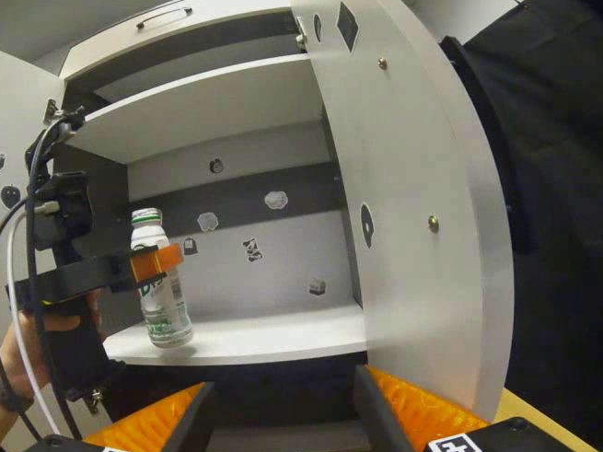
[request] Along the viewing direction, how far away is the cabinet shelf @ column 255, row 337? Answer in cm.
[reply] approx. 43.5 centimeters
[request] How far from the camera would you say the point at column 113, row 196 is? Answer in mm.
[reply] approx. 586 millimeters
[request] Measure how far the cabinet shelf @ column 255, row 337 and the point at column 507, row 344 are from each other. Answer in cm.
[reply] approx. 41.2 centimeters
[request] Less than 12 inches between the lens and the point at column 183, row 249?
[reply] nope
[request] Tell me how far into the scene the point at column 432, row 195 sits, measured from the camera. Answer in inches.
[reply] approx. 4.9 inches
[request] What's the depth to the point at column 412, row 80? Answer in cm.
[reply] approx. 11.2 centimeters
